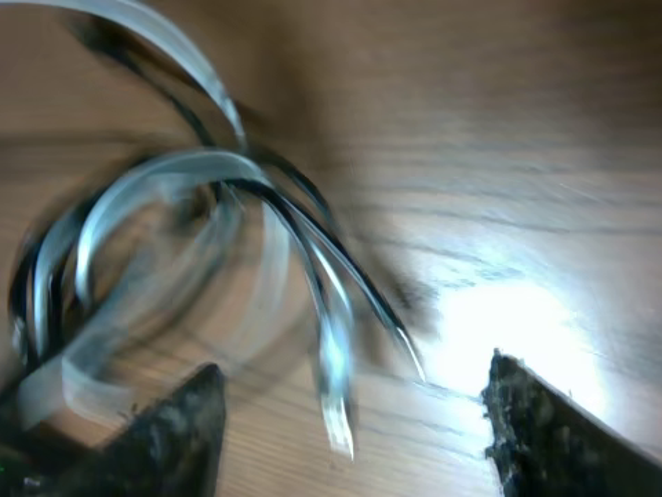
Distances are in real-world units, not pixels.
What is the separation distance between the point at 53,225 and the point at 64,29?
0.409ft

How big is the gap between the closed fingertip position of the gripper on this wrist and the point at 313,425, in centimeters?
15.2

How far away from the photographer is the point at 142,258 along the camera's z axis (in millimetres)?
258

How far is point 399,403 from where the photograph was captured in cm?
20.1

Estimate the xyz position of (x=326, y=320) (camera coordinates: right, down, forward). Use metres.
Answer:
(-0.002, 0.033, 0.206)

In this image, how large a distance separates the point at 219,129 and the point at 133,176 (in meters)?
0.069

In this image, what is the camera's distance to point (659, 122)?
121 mm

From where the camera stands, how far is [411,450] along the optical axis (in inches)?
8.15

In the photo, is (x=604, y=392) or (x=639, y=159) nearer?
(x=639, y=159)

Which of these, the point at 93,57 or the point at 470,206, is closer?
the point at 470,206

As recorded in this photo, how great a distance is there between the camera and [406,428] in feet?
0.669

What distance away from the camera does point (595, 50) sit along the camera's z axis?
12.3cm

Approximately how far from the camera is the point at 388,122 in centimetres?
16.0

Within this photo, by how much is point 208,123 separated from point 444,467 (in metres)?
0.188

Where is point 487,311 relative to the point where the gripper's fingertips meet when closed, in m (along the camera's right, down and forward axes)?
(0.056, -0.011, 0.071)

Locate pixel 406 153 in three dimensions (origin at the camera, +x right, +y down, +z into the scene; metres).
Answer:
(0.027, -0.034, 0.161)

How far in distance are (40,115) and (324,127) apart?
0.617 feet

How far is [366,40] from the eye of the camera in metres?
0.154

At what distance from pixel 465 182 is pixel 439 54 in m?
0.043

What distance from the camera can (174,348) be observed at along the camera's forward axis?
272mm

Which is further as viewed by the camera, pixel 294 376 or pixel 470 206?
pixel 294 376

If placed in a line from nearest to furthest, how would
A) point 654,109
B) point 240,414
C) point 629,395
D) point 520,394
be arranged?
point 520,394
point 654,109
point 629,395
point 240,414

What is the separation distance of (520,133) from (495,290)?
56 mm

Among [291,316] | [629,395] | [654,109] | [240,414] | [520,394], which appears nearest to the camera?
[520,394]

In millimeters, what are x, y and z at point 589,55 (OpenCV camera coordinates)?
(74, -55, 124)

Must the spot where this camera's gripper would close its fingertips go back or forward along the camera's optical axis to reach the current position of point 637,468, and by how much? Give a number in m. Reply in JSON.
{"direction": "back", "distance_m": 0.042}

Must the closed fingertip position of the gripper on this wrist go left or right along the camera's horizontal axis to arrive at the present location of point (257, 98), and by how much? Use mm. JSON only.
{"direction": "left", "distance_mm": 33}
